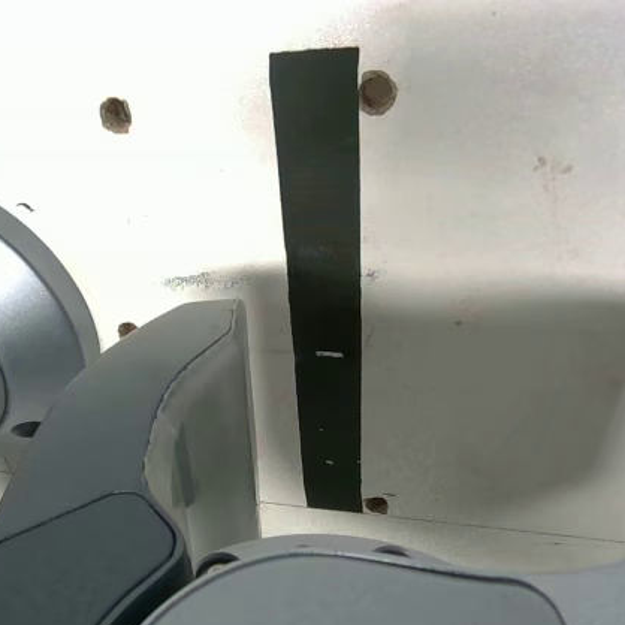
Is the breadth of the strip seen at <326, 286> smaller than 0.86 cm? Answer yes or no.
no
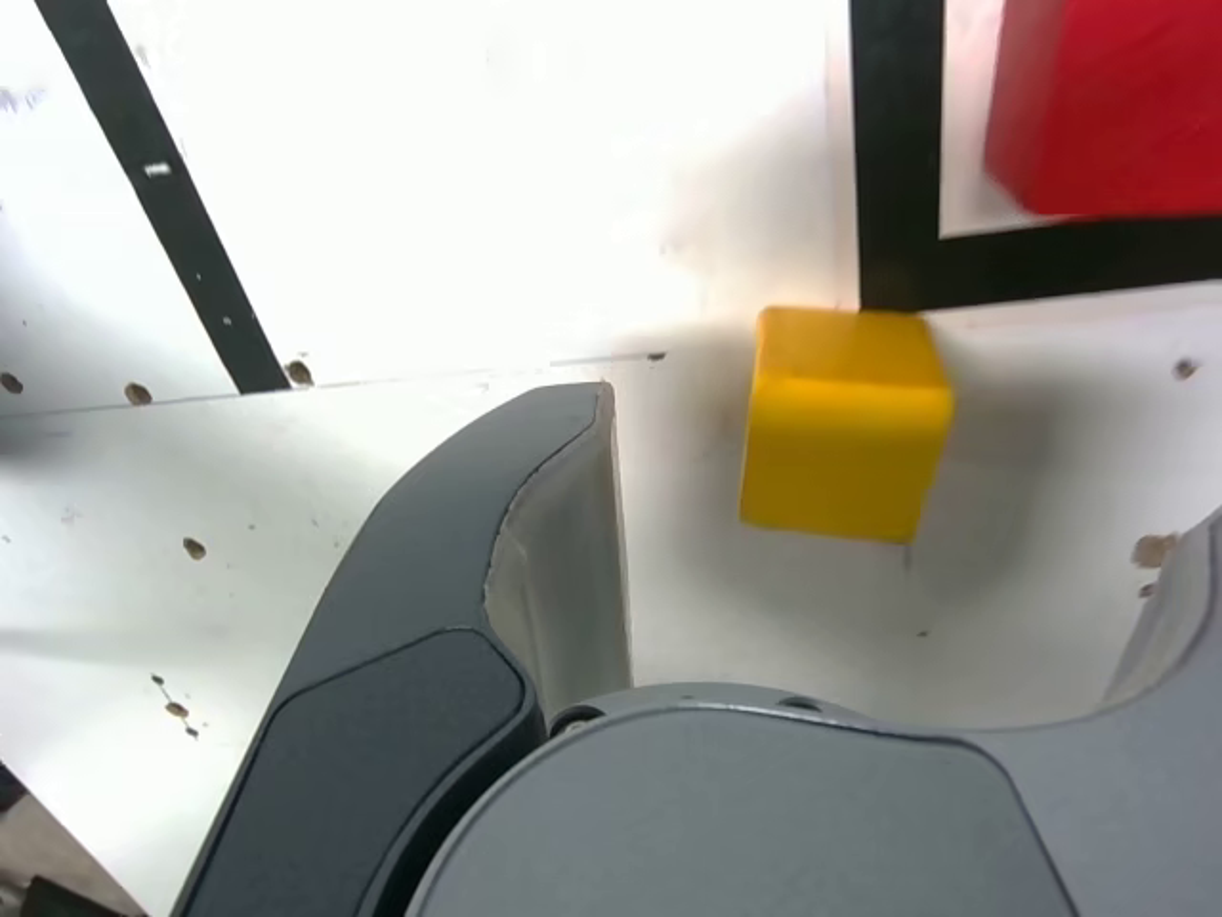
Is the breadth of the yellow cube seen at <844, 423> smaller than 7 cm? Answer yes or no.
yes
